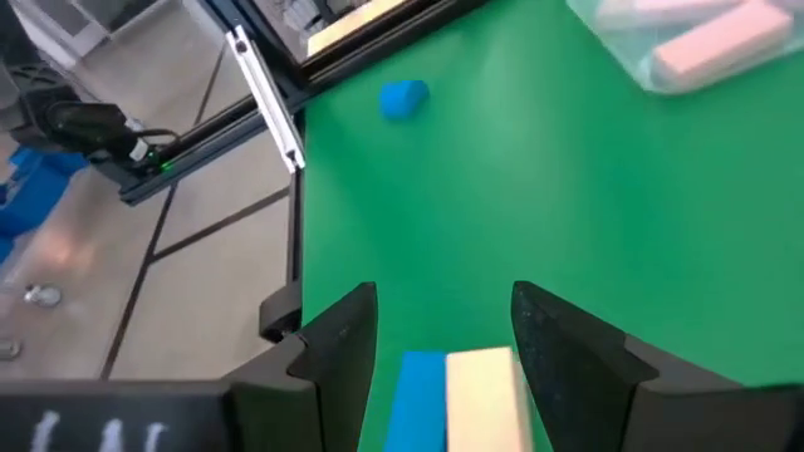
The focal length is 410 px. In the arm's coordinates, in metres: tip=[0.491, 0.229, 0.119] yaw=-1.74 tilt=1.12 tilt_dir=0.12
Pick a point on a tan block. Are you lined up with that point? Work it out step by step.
Tan block: pixel (484, 396)
Going straight down, the gripper lands at: (546, 401)
Gap right in the picture ≈ -0.018 m
Gap up in the picture ≈ -0.003 m
Picture right, in the arm's axes = (cos(yaw), sin(yaw)) = (cos(-1.74), sin(-1.74)) = (-0.168, -0.986)
Picture up, in the arm's axes = (-sin(yaw), cos(yaw)) = (0.986, -0.168)
Move = gap right × picture right + gap up × picture up = -0.018 × (-0.168, -0.986) + (-0.003) × (0.986, -0.168) = (0.000, 0.018) m
Goal = tip + move = (0.491, 0.229) + (0.000, 0.018) = (0.491, 0.247) m
Distance to move = √(0.000² + 0.018²) = 0.018 m
Lined up (within 0.02 m)? 0.018 < 0.02, so yes
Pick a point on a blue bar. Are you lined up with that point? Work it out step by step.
Blue bar: pixel (421, 402)
Going straight down, the gripper lands at: (546, 401)
Gap right in the picture ≈ -0.052 m
Gap up in the picture ≈ 0.002 m
Picture right, in the arm's axes = (cos(yaw), sin(yaw)) = (cos(-1.74), sin(-1.74)) = (-0.168, -0.986)
Picture up, in the arm's axes = (-sin(yaw), cos(yaw)) = (0.986, -0.168)
Move = gap right × picture right + gap up × picture up = -0.052 × (-0.168, -0.986) + 0.002 × (0.986, -0.168) = (0.011, 0.051) m
Goal = tip + move = (0.491, 0.229) + (0.011, 0.051) = (0.502, 0.280) m
Distance to move = √(0.011² + 0.051²) = 0.052 m
Lined up (within 0.02 m)? 0.052 ≥ 0.02, so no
